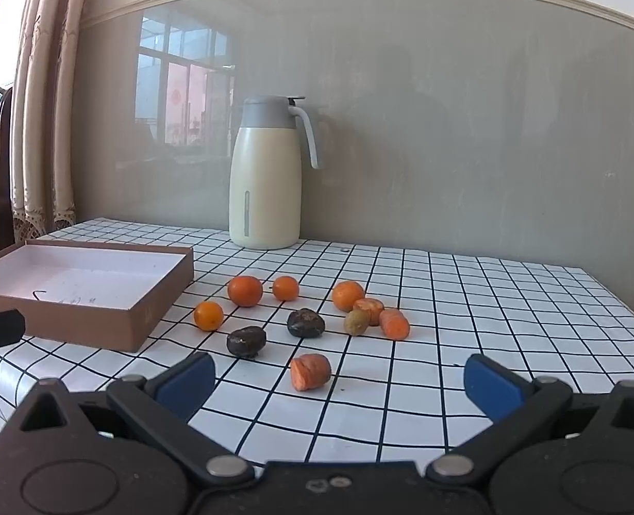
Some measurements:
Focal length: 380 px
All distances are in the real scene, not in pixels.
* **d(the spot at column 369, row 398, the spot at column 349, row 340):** 100 mm
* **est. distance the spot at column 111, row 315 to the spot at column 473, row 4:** 789 mm
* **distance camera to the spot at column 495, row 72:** 619 mm
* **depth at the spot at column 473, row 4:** 591 mm
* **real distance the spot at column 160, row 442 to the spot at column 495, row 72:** 773 mm
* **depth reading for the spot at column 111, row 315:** 331 mm
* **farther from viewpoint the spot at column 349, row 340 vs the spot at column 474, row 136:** the spot at column 474, row 136
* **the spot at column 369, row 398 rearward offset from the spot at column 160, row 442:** 241 mm
